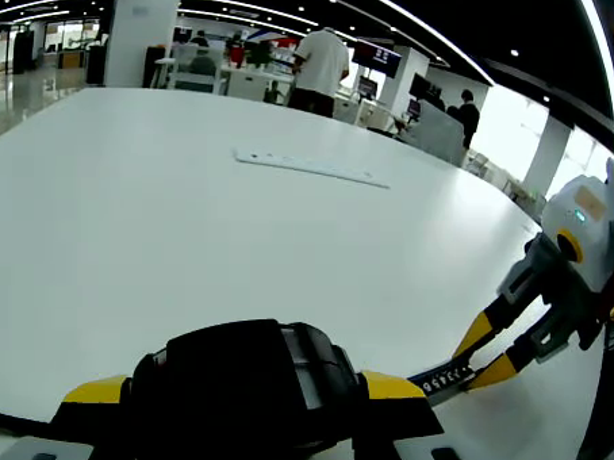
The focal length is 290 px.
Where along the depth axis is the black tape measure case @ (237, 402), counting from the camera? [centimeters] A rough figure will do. About 6 cm
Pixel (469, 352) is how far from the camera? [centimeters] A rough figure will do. About 20 cm
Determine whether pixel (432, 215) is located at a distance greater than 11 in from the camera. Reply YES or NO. YES
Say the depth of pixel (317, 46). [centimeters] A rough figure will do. About 240 cm
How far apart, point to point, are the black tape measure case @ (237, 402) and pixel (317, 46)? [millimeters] About 2962 mm
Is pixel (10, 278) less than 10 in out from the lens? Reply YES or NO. YES
